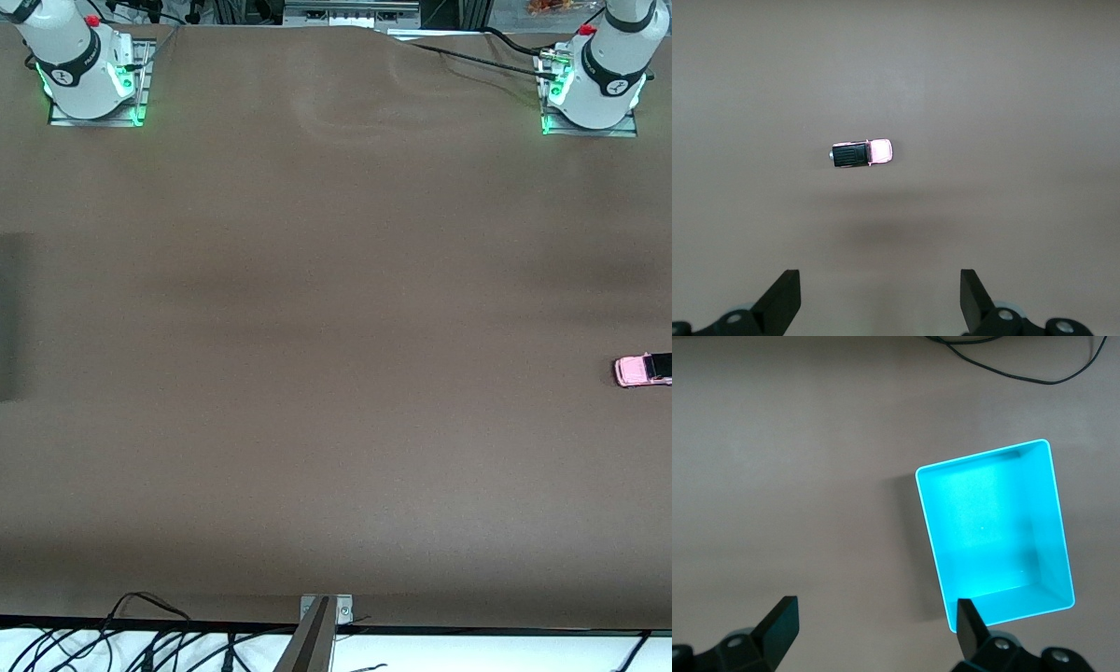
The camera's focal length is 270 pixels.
From the lens, point column 743, row 433 is about 56.4 cm away.
The distance between the lens and point column 755, row 492 is 57.8 cm.
The z-distance from the camera to point column 1076, row 418 is 56.0 cm.
The range from the camera to point column 1011, row 592 is 58.2 cm.
The distance between the lens and point column 1071, row 429 is 56.3 cm.
